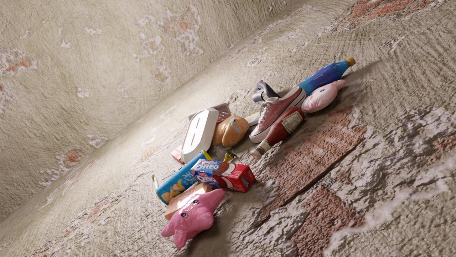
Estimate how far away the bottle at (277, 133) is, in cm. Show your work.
Opposite edges: (253, 157), (301, 110)
Actual size across the view ~ 20.4 cm
Size in pixels = sqrt((301 - 253)**2 + (157 - 110)**2) = 67 px
Focal length ~ 330 px
Depth = focal length * actual size / size in pixels = 330 * 20.4 / 67 = 100.5 cm
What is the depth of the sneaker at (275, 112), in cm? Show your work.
Opposite edges: (249, 136), (303, 89)
Actual size across the view ~ 23.7 cm
Size in pixels = sqrt((303 - 249)**2 + (136 - 89)**2) = 72 px
Depth = focal length * actual size / size in pixels = 330 * 23.7 / 72 = 108.6 cm
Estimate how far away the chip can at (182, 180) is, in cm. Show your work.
Opposite edges: (156, 193), (207, 153)
Actual size across the view ~ 21.9 cm
Size in pixels = sqrt((207 - 156)**2 + (193 - 153)**2) = 65 px
Depth = focal length * actual size / size in pixels = 330 * 21.9 / 65 = 111.2 cm
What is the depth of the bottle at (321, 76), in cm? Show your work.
Opposite edges: (301, 88), (354, 60)
Actual size across the view ~ 20.4 cm
Size in pixels = sqrt((354 - 301)**2 + (88 - 60)**2) = 60 px
Depth = focal length * actual size / size in pixels = 330 * 20.4 / 60 = 112.2 cm
